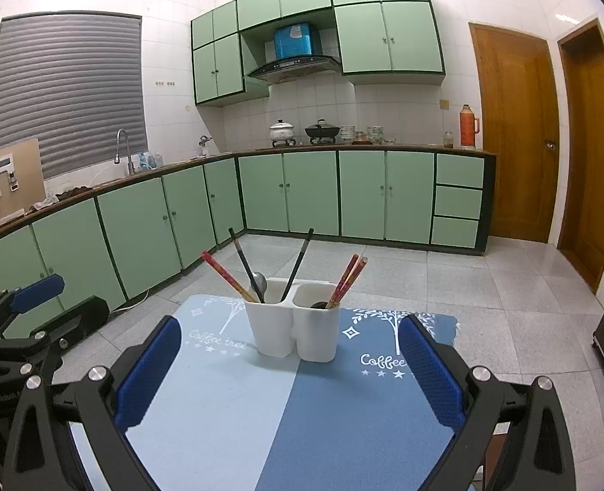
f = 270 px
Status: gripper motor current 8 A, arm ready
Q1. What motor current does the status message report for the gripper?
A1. 8 A

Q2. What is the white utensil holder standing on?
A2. A two-tone blue mat

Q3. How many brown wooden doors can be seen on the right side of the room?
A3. There are two brown wooden doors.

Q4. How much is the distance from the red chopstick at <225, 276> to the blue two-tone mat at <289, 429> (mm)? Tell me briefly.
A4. Straight-line distance, the red chopstick at <225, 276> to the blue two-tone mat at <289, 429>: 244mm.

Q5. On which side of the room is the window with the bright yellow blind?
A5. The left, but the blind is grey

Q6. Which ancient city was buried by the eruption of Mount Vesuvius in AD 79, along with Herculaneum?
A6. Pompeii

